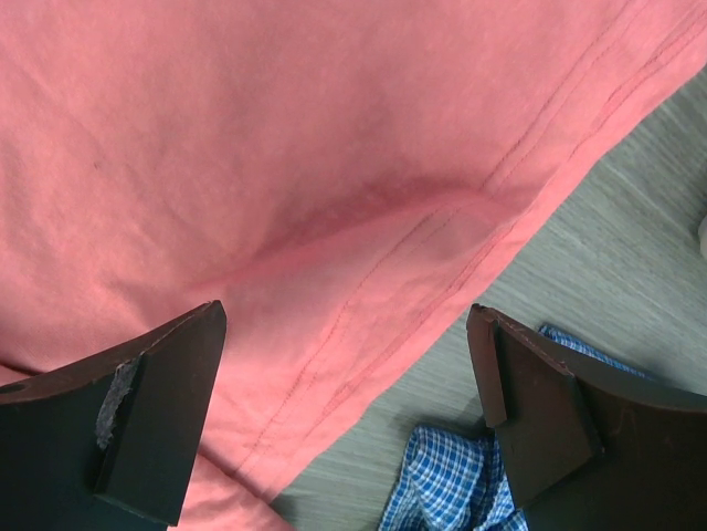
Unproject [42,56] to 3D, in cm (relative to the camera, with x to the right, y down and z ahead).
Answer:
(-9.1, -6.0, 12.4)

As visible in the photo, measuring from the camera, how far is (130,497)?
8.8 cm

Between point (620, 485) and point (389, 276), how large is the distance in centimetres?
11.7

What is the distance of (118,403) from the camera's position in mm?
84

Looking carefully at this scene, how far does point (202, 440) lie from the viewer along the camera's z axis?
19.7 cm

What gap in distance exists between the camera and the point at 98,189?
0.14 meters

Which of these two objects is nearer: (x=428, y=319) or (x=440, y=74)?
(x=440, y=74)

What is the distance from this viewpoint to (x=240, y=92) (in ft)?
0.46

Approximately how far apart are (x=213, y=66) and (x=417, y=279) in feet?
0.37

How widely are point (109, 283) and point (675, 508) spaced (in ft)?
0.55

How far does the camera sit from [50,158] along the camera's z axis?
13.5cm

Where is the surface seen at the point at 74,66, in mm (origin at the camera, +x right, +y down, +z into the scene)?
(-83, -59, 127)

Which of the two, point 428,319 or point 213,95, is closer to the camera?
point 213,95

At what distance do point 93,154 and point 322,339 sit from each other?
109mm

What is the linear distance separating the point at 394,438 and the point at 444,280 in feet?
0.32

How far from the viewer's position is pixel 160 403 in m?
0.10

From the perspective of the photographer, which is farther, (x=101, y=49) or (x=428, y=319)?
(x=428, y=319)

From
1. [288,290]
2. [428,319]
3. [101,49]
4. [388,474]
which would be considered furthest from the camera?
[388,474]

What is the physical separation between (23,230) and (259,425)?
4.85 inches

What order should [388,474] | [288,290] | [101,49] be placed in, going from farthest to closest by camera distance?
[388,474] → [288,290] → [101,49]

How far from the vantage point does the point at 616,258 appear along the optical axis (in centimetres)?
22.0

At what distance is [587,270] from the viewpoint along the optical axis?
0.715ft

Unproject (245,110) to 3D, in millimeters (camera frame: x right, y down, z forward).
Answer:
(-37, -52, 144)

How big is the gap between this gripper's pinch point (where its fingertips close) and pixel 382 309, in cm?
4.5

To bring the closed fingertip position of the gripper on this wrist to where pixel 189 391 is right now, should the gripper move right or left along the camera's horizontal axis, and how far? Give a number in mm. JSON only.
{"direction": "left", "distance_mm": 43}

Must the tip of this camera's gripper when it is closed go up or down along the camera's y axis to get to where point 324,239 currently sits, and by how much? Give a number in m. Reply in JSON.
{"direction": "up", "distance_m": 0.028}

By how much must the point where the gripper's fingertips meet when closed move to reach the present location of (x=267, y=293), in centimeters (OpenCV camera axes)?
(-3.2, -0.6, 2.5)
